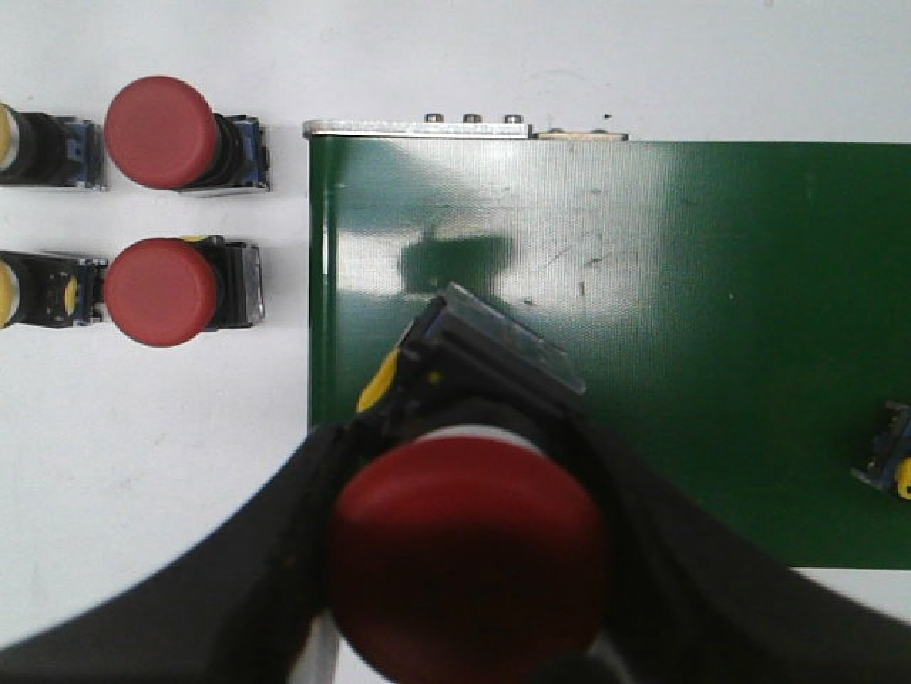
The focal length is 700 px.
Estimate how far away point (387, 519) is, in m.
0.087
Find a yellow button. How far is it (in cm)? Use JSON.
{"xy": [375, 391], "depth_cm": 13.0}
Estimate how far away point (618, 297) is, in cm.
24.5
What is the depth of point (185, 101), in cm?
23.7
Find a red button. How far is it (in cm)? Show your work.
Location: (160, 285)
Endpoints: (104, 292), (217, 292)
Size in the image = 217 - 104 = 113 px
Physical size: about 3.7 cm
Depth = focal length * physical size / size in the image = 700 * 3.7 / 113 = 22.9 cm
